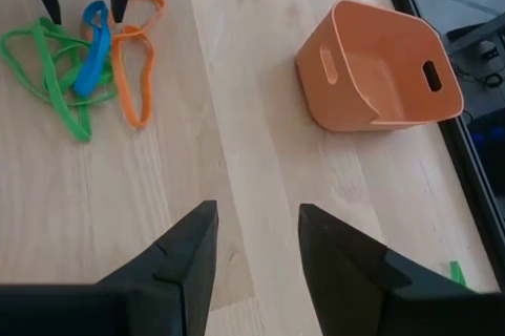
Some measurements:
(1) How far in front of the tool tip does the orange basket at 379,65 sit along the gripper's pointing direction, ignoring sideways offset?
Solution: Approx. 28.5cm.
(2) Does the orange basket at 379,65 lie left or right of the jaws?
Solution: Easy: right.
